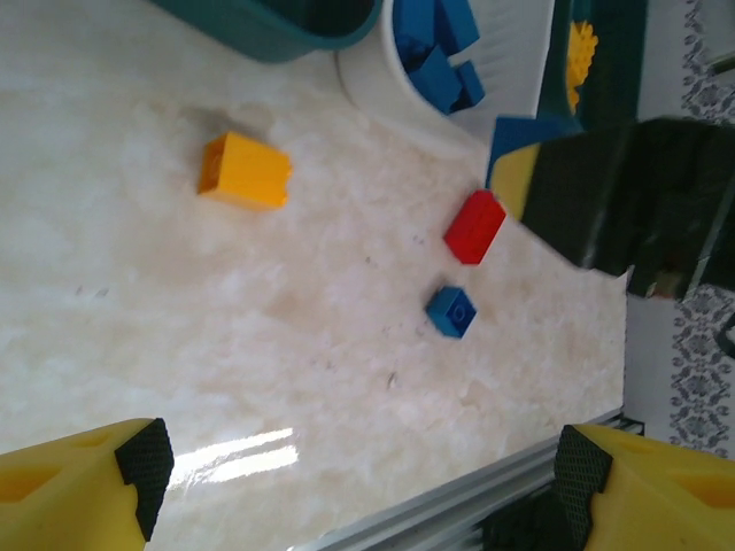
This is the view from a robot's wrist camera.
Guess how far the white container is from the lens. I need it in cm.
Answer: 37.3 cm
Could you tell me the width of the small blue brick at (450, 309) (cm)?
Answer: 3.8 cm
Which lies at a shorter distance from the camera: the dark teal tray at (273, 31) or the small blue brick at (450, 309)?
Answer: The dark teal tray
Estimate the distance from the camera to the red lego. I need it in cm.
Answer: 38.1 cm
